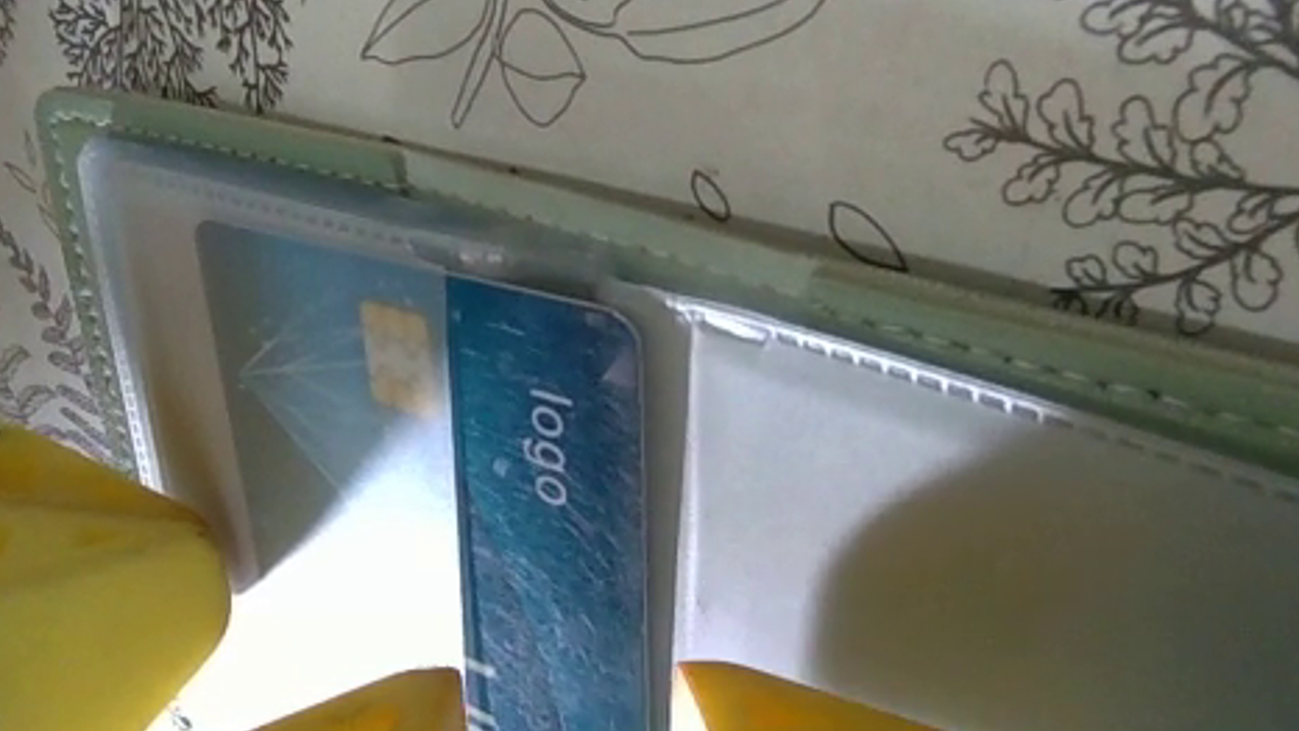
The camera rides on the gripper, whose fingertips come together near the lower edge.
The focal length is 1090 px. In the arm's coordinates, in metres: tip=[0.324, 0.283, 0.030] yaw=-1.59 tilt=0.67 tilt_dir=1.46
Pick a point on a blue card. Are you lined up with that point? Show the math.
Blue card: at (550, 553)
Where the gripper would land if lowered vertically: (642, 647)
Offset right in the image ≈ -0.010 m
Offset up in the image ≈ 0.007 m
Image right, in the arm's axes = (cos(yaw), sin(yaw)) = (cos(-1.59), sin(-1.59)) = (-0.019, -1.000)
Image up, in the arm's axes = (-sin(yaw), cos(yaw)) = (1.000, -0.019)
Move = offset right × image right + offset up × image up = -0.010 × (-0.019, -1.000) + 0.007 × (1.000, -0.019) = (0.007, 0.010) m
New position = tip + move = (0.324, 0.283) + (0.007, 0.010) = (0.331, 0.293) m
Distance to move = √(0.007² + 0.010²) = 0.012 m
Lined up (within 0.02 m)? 0.012 < 0.02, so yes
